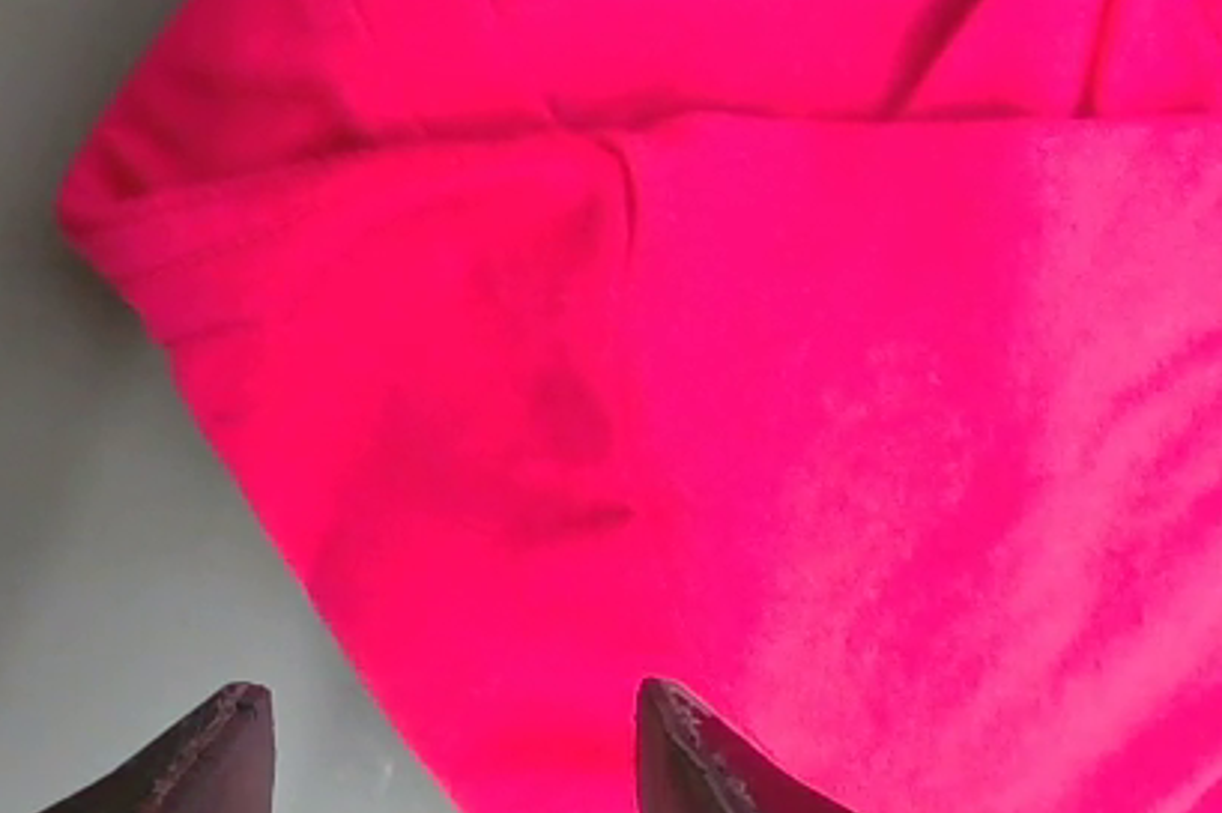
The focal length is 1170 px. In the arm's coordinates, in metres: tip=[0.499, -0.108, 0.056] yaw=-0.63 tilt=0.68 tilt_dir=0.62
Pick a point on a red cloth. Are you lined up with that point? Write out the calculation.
Red cloth: pixel (775, 276)
Where the gripper would land if it went straight down: (404, 642)
Error right in the picture: about 0.057 m
Error up in the picture: about 0.054 m
Picture right, in the arm's axes = (cos(yaw), sin(yaw)) = (cos(-0.63), sin(-0.63)) = (0.808, -0.589)
Picture up, in the arm's axes = (-sin(yaw), cos(yaw)) = (0.589, 0.808)
Move = error right * picture right + error up * picture up = 0.057 * (0.808, -0.589) + 0.054 * (0.589, 0.808) = (0.078, 0.010) m
Goal = tip + move = (0.499, -0.108) + (0.078, 0.010) = (0.577, -0.098) m
Distance to move = sqrt(0.078^2 + 0.010^2) = 0.079 m
Lined up (within 0.02 m)? 0.079 >= 0.02, so no
